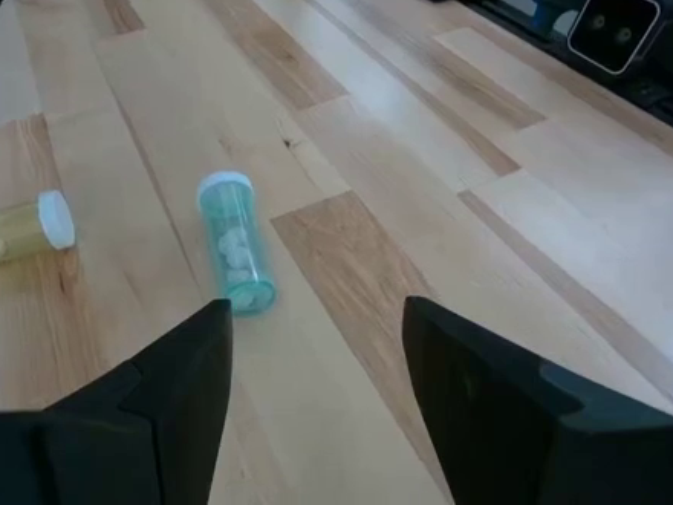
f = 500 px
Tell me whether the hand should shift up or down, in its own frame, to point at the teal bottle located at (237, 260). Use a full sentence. In the gripper frame, pointing straight at the teal bottle located at (237, 260) requires the gripper to move down.
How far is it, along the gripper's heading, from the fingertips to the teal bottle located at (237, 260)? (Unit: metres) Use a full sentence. The approach-axis offset between the TCP and the teal bottle located at (237, 260) is 0.094 m.
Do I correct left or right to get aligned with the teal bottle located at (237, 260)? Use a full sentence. Measured against the claw, the teal bottle located at (237, 260) lies left.
